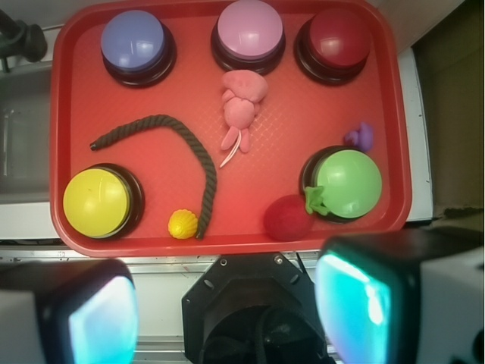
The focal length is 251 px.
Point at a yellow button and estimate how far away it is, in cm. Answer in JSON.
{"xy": [98, 201], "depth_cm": 24.4}
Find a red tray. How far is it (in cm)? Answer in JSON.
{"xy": [75, 236], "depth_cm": 26.7}
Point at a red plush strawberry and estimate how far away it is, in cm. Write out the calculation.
Location: (290, 217)
Opposite edges: (264, 217), (313, 217)
Apparent size = 313 - 264 = 49 px
Actual size ≈ 5.0 cm
Distance = focal length * actual size / apparent size = 251 * 5.0 / 49 = 25.6 cm
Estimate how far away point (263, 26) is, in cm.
25.4
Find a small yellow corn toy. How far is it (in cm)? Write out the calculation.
Location: (183, 223)
Opposite edges: (168, 224), (198, 224)
Apparent size = 198 - 168 = 30 px
Actual size ≈ 3.1 cm
Distance = focal length * actual size / apparent size = 251 * 3.1 / 30 = 25.9 cm
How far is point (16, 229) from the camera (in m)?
0.291
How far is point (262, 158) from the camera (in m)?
0.282
